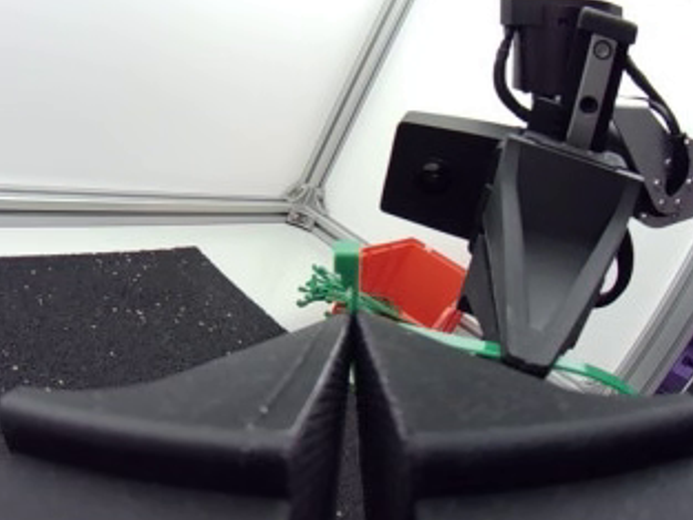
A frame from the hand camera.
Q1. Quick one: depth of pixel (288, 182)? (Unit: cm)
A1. 99.5 cm

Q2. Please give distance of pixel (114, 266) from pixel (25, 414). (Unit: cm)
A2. 56.4 cm

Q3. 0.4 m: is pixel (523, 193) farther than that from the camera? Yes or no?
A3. No

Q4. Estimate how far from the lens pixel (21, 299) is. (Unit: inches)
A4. 16.3 in

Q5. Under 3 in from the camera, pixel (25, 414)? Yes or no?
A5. Yes

